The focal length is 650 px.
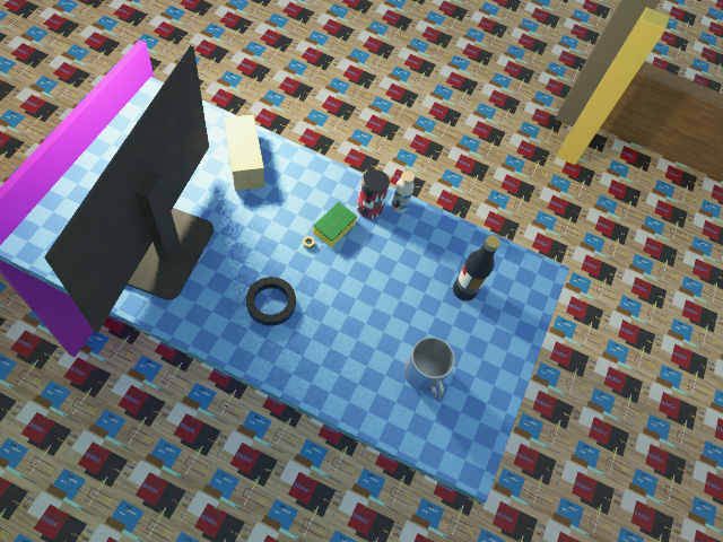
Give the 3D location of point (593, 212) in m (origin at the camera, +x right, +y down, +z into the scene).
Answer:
(0.901, -0.226, 2.509)

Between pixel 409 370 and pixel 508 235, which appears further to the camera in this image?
pixel 508 235

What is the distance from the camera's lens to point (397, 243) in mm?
1571

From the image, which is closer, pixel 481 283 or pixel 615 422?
pixel 481 283

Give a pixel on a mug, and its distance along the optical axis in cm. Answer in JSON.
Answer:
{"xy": [430, 364], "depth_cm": 143.3}

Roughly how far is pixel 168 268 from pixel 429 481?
3.439 feet

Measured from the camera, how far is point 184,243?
1496 millimetres

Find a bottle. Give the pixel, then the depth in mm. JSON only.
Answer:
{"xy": [476, 270], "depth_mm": 1394}

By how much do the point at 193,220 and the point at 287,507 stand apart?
910mm

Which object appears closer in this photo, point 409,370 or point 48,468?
point 409,370

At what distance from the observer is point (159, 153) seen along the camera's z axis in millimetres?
1279

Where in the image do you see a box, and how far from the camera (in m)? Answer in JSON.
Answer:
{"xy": [244, 153], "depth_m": 1.543}

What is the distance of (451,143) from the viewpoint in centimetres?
258.7

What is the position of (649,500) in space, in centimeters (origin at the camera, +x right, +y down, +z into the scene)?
(89.9, 71.9, 202.1)

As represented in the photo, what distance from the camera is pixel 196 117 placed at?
139.3 centimetres

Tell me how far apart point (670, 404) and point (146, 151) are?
1862 millimetres

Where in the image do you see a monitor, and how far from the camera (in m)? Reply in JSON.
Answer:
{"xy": [140, 207], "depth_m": 1.278}

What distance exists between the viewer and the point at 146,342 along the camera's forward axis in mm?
2074

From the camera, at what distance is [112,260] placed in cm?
124.3

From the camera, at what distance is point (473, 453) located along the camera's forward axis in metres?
1.357

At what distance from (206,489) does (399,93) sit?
5.580ft
